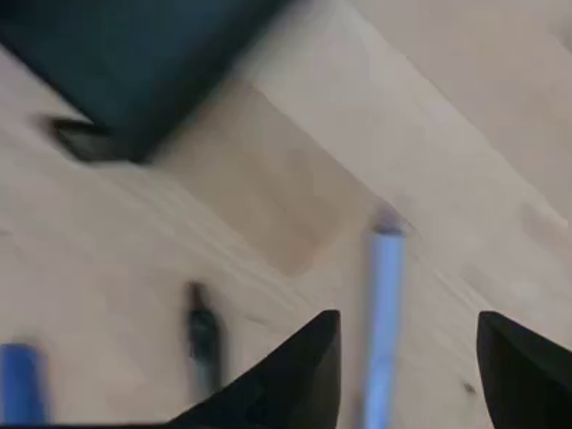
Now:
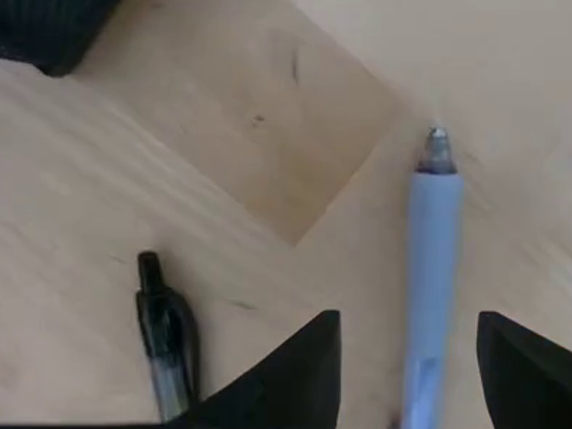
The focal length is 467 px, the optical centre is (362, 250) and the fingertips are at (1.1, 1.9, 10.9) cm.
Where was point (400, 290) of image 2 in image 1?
[364, 310]
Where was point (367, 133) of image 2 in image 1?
[346, 209]
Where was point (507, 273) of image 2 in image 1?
[434, 299]
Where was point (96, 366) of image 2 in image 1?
[145, 367]
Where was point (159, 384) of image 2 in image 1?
[192, 380]
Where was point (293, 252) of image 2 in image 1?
[293, 284]
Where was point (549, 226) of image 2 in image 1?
[460, 268]
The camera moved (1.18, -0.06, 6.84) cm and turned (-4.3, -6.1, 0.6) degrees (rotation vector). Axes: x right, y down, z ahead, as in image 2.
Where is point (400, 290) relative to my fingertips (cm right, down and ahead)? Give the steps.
Same point in image 1: (364, 310)
Lens distortion: small
Corrected for the turn = (364, 310) rotated by (4.3, 6.1, -0.6) degrees = (414, 275)
Parallax in y = 275 - 290 = -15 px
Pixels from centre = 275 - 250 = 25 px
Depth = (focal length · move down - pixels from centre · move ahead) / parallax = (467 · (-0.06) - 25 · 6.84) / (-15) = (-28.02 - 171) / (-15) = -199.02 / (-15) = 13.3 cm
Right of the camera = (x - centre x) · depth / focal length = (400 - 362) · 13.3 / 467 = 1.1 cm
Down from the camera = (y - centre y) · depth / focal length = (290 - 250) · 13.3 / 467 = 1.1 cm
From the fingertips = (right, down, depth) - fingertips = (1.1, 1.1, 13.3) - (1.1, 1.9, 10.9) = (0.0, -0.8, 2.4) cm
Between the fingers? no
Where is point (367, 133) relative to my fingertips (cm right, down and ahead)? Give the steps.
Same point in image 1: (346, 209)
Lens distortion: small
Corrected for the turn = (346, 209) rotated by (4.3, 6.1, -0.6) degrees = (395, 173)
Parallax in y = 173 - 133 = 40 px
Pixels from centre = 173 - 250 = -77 px
Depth = (focal length · move down - pixels from centre · move ahead) / parallax = (467 · (-0.06) - (-77) · 6.84) / 40 = (-28.02 - (-526.68)) / 40 = 498.66 / 40 = 12.5 cm
Right of the camera = (x - centre x) · depth / focal length = (367 - 362) · 12.5 / 467 = 0.1 cm
Down from the camera = (y - centre y) · depth / focal length = (133 - 250) · 12.5 / 467 = -3.1 cm
From the fingertips = (right, down, depth) - fingertips = (0.1, -3.1, 12.5) - (1.1, 1.9, 10.9) = (-1.0, -5.0, 1.6) cm
Between the fingers? no
